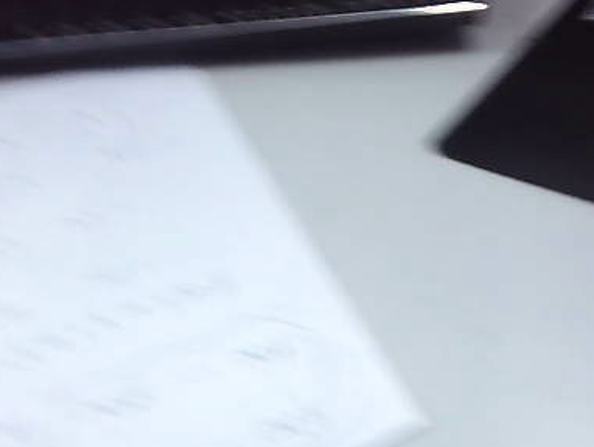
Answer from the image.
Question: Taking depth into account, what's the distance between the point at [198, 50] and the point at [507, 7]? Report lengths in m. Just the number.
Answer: 0.189

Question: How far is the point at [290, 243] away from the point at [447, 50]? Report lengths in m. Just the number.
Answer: 0.173

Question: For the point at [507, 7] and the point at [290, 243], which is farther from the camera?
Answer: point at [507, 7]

